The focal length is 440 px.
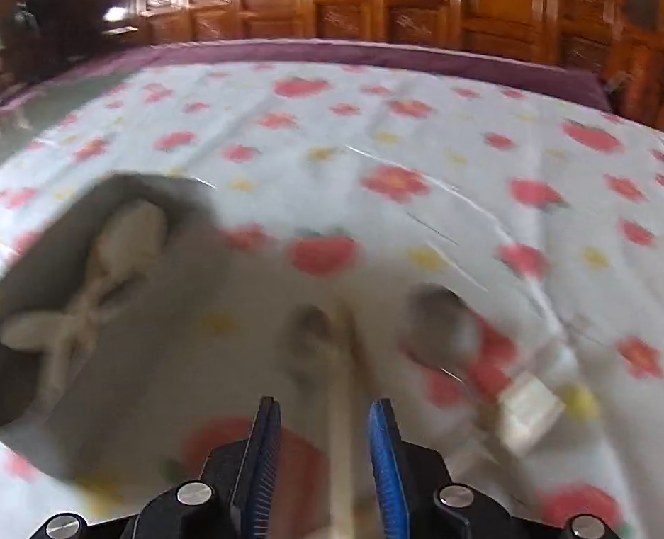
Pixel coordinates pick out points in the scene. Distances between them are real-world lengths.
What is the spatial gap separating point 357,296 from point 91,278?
186 millimetres

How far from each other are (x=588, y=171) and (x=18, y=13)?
2.019 metres

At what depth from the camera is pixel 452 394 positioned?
0.220m

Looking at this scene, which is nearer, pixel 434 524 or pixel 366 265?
pixel 434 524

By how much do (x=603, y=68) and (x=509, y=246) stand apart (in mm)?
1021

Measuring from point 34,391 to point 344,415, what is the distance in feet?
0.656

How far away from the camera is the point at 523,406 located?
197 millimetres

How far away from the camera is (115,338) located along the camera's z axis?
20.4 centimetres

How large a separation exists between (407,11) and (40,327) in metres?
1.208

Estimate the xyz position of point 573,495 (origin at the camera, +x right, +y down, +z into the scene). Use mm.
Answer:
(121, 109, 171)

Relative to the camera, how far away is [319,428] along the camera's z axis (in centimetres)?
21.1

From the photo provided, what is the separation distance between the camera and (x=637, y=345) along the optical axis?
0.232 metres

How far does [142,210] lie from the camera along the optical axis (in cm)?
30.9

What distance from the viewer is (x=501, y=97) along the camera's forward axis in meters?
0.522

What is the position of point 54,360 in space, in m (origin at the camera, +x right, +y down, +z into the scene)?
(-0.175, 0.054, 0.231)

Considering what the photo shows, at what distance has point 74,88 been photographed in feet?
2.453

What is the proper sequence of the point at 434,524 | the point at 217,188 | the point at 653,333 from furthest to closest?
the point at 217,188, the point at 653,333, the point at 434,524

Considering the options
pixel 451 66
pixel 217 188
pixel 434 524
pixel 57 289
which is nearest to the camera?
pixel 434 524

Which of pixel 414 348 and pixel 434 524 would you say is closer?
pixel 434 524

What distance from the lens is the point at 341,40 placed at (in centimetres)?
118.7

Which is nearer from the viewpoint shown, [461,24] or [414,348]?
[414,348]

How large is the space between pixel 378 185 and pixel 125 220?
208 mm

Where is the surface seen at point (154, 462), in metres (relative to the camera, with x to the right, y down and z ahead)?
(-0.092, 0.099, 0.197)
